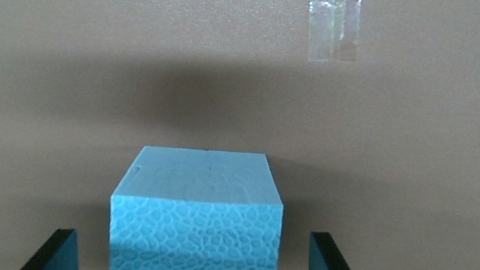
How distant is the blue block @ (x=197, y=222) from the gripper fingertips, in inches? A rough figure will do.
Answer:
1in
